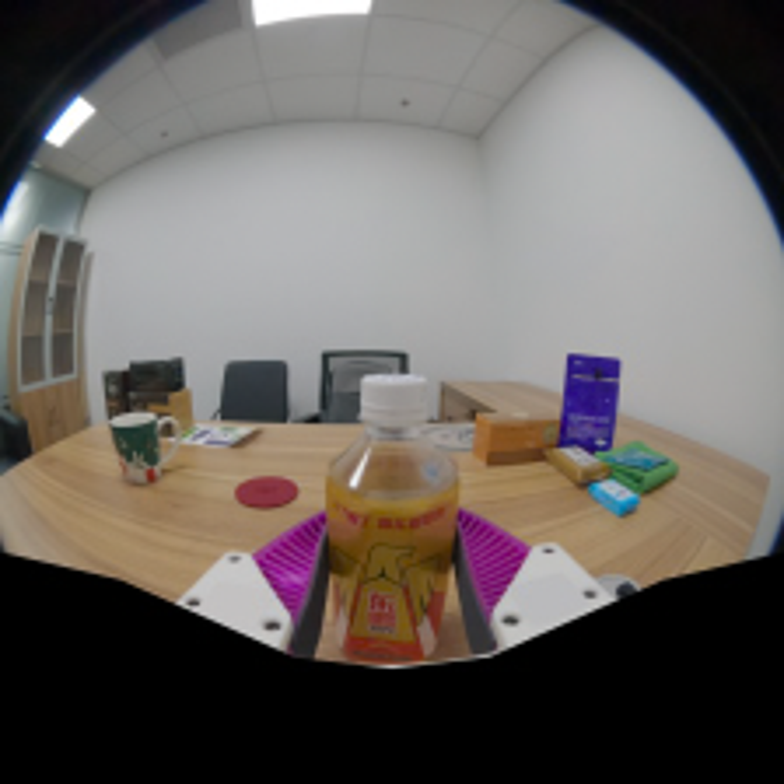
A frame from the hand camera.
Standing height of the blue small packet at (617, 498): 2.2 centimetres
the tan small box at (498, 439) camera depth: 48.5 centimetres
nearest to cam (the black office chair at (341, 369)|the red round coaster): The red round coaster
